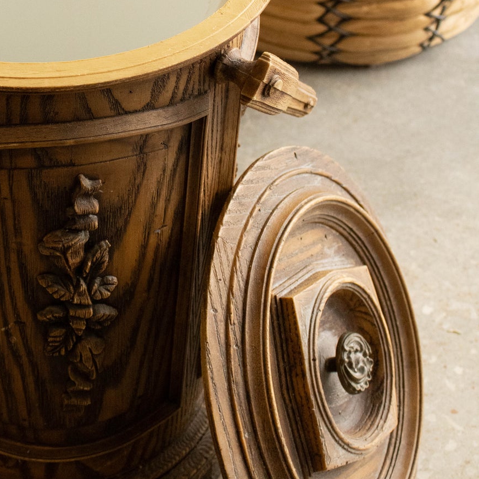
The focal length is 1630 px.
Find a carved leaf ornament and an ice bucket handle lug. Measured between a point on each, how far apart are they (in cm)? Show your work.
Carved leaf ornament: pixel (77, 293), depth ≈ 94.2 cm
Ice bucket handle lug: pixel (267, 83), depth ≈ 91.1 cm
Offset in the image plane ≈ 16.1 cm
Depth offset = 94.2 - 91.1 = 3.1 cm
Distance = √(offset in the image plane² + depth offset²) = √(16.1² + 3.1²) = 16.4 cm
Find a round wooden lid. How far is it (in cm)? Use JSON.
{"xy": [312, 372], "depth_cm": 97.5}
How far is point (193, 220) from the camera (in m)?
0.971
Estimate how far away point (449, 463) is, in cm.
110.8
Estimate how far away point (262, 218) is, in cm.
98.7
